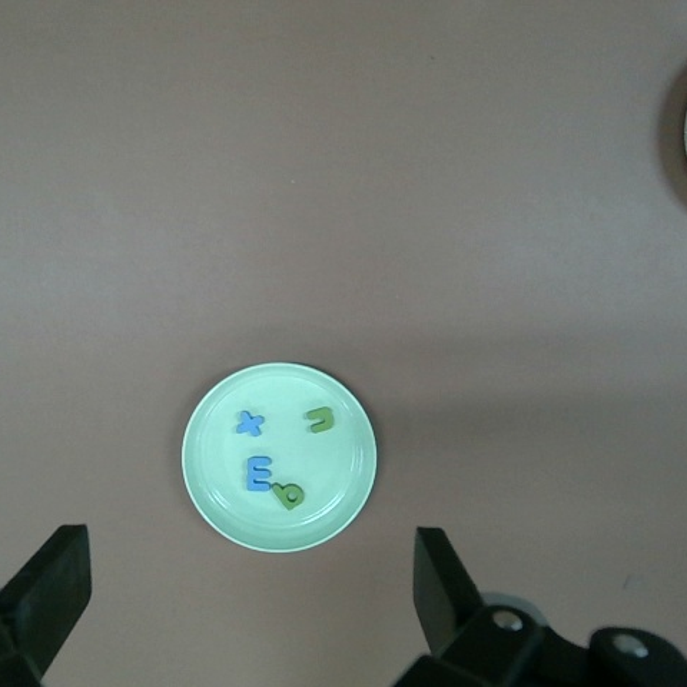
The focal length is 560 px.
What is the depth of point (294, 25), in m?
0.560
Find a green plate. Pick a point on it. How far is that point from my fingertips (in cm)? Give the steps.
Where the fingertips would meet: pixel (251, 559), depth ≈ 16.4 cm
Green plate: pixel (279, 451), depth ≈ 59.2 cm
Ahead = object depth − fingertip depth = 59.2 − 16.4 = 42.8 cm
Right of the fingertips ≈ 0.3 cm
Down from the fingertips ≈ 4.6 cm
Straight-line distance = √(ahead² + right² + down²) = √(42.8² + 0.3² + 4.6²) = 43.0 cm
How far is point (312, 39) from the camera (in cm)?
56.1
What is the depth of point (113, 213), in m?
0.574
